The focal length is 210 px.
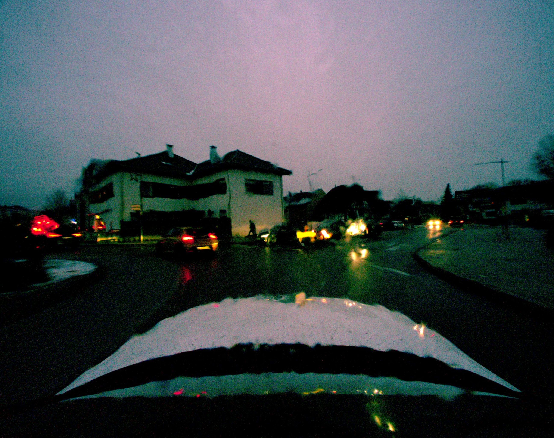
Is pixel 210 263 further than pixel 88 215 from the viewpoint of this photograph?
No

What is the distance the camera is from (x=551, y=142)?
521 inches

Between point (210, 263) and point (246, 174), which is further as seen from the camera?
point (246, 174)

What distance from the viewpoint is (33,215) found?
29477 millimetres

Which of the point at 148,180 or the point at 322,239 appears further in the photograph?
the point at 148,180

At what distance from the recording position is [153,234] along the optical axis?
19.6 metres

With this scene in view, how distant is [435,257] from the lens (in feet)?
26.2

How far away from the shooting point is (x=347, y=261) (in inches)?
314

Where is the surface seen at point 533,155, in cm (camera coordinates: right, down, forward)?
(1619, -392, 1331)

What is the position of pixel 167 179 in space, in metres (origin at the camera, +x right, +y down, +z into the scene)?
(-13.45, -4.42, 24.66)

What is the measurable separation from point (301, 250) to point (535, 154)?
16549mm

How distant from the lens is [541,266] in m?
5.72

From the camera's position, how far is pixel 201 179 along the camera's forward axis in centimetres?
2527

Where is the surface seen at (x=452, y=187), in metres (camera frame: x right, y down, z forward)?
(51.35, -9.09, 62.15)

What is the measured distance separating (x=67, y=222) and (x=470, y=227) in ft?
247

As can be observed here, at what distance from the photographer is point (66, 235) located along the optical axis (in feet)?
49.4

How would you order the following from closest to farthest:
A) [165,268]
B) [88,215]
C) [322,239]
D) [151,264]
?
[165,268], [151,264], [322,239], [88,215]

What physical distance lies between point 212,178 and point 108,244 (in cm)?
1138

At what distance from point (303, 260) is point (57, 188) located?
41520 mm

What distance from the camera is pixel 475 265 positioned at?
6.30 meters

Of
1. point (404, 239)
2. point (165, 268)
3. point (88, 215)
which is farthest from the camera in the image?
point (88, 215)

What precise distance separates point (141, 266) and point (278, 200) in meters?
19.2

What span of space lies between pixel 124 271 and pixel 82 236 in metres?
14.0
